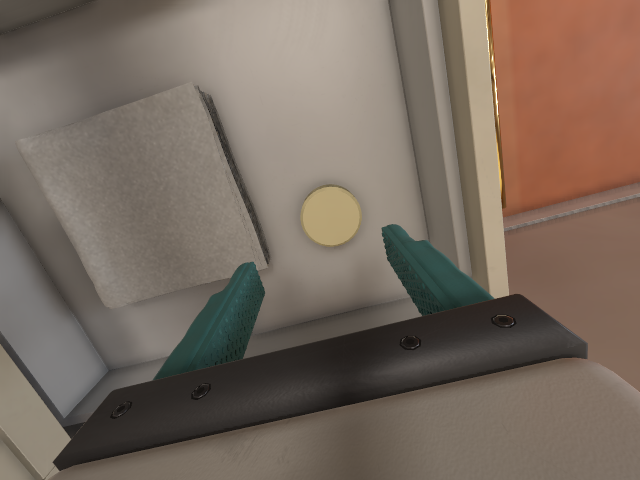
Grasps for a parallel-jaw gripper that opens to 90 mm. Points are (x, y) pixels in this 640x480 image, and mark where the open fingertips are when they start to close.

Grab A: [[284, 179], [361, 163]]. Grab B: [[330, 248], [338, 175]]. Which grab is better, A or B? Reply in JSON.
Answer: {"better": "B", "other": "misses"}

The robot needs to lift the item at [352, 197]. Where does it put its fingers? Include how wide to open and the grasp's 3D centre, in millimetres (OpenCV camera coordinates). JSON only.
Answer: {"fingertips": [[293, 220], [367, 206]], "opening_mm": 90, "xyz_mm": [12, -32, 344]}

